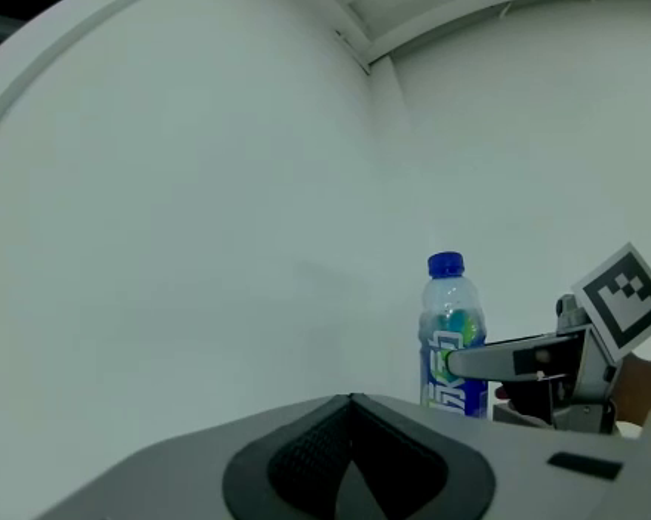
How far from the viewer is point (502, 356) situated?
13.4 cm

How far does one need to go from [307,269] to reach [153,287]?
0.262 m

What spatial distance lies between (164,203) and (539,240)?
2.668 feet

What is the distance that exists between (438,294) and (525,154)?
27.79 inches

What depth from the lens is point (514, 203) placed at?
51.9cm

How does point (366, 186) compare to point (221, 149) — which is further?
point (366, 186)

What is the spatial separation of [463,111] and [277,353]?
100.8cm

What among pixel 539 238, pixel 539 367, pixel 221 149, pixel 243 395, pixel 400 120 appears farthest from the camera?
pixel 400 120

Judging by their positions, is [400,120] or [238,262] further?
[400,120]

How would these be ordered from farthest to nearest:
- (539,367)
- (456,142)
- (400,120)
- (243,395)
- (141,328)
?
(400,120) > (456,142) > (243,395) > (141,328) > (539,367)

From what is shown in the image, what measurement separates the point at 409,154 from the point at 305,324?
720 millimetres

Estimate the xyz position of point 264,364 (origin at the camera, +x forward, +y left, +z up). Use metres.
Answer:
(0.320, 0.097, -0.160)

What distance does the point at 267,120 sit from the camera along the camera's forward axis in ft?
1.467

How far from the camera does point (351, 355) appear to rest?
461 mm

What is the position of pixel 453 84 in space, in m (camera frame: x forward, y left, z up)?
(0.745, -0.526, 0.768)

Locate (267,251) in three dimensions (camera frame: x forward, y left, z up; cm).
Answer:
(37.9, 10.0, 1.5)

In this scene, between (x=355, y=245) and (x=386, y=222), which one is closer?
(x=355, y=245)

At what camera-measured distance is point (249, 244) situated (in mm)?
357

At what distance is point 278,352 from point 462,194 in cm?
68.4

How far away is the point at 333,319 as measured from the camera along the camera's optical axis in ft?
1.479

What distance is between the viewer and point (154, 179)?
10.62 inches

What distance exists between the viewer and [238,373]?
28.9 centimetres

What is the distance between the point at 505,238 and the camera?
0.515 meters
